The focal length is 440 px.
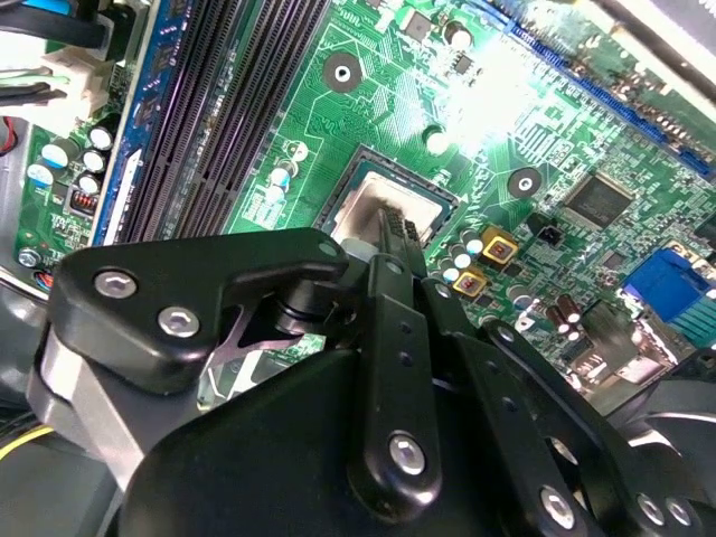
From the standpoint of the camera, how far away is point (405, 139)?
14.9 cm

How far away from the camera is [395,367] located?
7.9 centimetres

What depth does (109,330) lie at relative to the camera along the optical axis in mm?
65

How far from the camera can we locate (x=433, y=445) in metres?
0.067

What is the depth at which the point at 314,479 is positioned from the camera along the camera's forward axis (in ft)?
0.197

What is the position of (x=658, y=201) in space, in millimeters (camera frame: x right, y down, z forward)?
(113, -24, 165)

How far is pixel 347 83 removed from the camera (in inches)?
5.45

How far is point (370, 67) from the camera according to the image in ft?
0.446

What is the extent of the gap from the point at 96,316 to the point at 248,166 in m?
0.094

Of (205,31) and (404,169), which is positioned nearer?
(205,31)

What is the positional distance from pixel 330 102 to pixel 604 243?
0.120m

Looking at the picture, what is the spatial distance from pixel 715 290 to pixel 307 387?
17.0cm

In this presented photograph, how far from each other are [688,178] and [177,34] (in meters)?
0.177

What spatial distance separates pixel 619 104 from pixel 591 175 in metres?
0.030

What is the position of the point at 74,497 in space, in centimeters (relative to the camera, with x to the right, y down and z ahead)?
(-14.0, 11.5, 21.8)

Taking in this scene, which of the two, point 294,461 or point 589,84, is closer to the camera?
point 294,461

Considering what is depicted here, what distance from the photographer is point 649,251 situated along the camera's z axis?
177 mm

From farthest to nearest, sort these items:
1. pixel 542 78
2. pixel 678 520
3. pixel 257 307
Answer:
pixel 542 78 > pixel 257 307 > pixel 678 520

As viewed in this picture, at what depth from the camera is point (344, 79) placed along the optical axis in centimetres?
13.8

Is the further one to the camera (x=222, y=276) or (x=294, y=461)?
(x=222, y=276)

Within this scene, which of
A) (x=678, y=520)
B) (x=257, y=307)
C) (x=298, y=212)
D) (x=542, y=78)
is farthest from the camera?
(x=298, y=212)

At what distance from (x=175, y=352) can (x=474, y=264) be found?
0.134 metres

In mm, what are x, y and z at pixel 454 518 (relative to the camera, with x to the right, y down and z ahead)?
(14, 37, 65)
